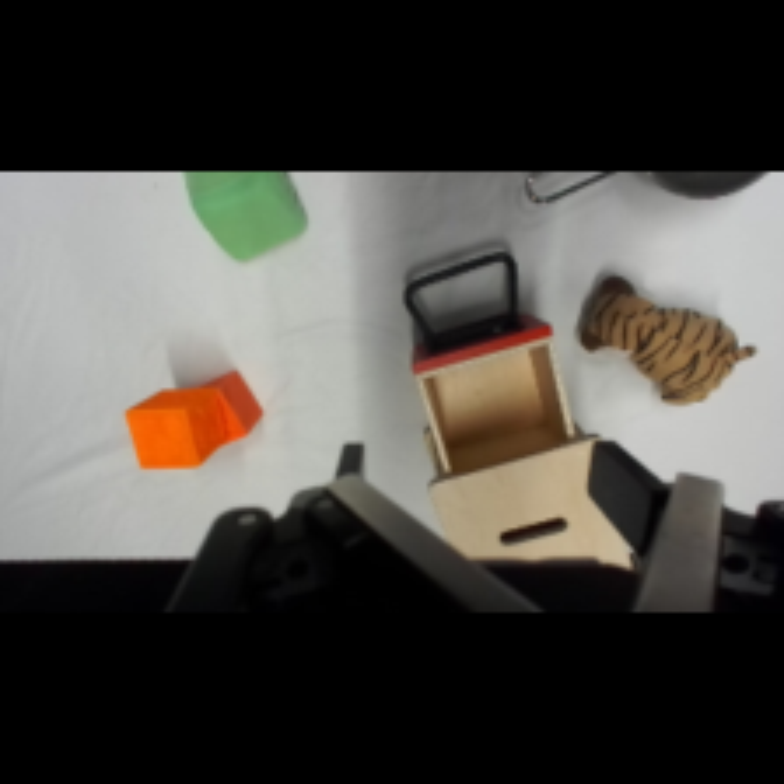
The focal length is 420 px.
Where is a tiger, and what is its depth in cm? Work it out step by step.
Position in the image: (663, 337)
Opposite edges: (593, 295), (722, 379)
Size in the image = sqrt((722 - 593)^2 + (379 - 295)^2) = 154 px
Real size: about 13.4 cm
Distance from the camera = focal length * real size / size in the image = 420 * 13.4 / 154 = 36.5 cm
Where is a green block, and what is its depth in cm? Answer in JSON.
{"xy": [246, 211], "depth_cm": 35.7}
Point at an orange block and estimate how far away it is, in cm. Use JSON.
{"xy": [194, 421], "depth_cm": 37.8}
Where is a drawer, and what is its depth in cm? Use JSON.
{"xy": [488, 407], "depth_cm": 45.8}
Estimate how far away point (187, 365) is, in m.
0.457
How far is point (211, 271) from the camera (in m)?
0.418
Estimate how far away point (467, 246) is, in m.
0.403
